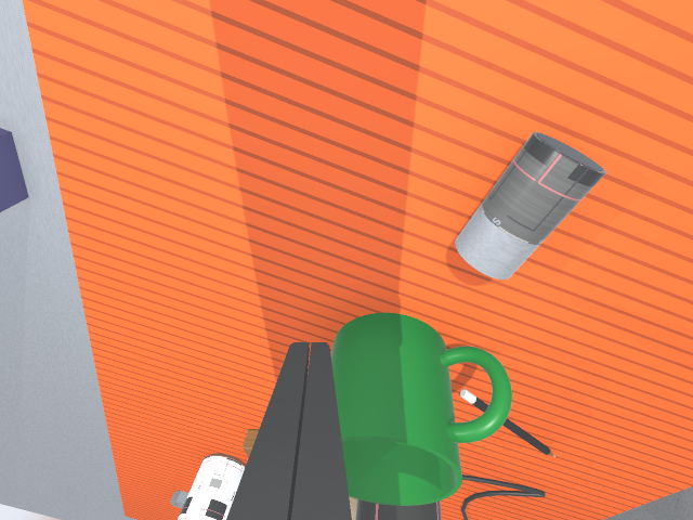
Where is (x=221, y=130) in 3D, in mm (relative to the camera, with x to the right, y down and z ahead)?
(-63, -66, 177)

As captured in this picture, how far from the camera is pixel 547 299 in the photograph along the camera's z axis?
0.701ft

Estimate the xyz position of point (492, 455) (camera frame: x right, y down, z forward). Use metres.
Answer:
(0.138, 0.186, 0.332)

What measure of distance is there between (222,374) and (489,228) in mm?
258

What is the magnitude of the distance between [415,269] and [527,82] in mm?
109

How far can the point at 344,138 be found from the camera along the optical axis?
171 mm

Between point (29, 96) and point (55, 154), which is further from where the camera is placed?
point (29, 96)

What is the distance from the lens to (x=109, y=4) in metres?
0.150

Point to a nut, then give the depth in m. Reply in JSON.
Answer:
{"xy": [179, 498], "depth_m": 0.494}

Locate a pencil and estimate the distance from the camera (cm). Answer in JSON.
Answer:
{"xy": [508, 424], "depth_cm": 28.7}

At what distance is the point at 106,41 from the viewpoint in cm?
15.9

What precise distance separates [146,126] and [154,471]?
0.485 meters

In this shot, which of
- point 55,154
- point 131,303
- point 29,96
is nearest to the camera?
point 55,154

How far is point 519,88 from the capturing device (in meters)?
0.149

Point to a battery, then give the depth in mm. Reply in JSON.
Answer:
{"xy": [526, 205], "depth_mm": 147}

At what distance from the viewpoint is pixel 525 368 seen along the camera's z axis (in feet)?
0.831

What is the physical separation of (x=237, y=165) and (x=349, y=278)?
95mm

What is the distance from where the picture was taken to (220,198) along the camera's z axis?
0.201 meters

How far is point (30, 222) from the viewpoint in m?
1.139

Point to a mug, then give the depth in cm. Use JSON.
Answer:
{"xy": [407, 408], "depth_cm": 18.3}
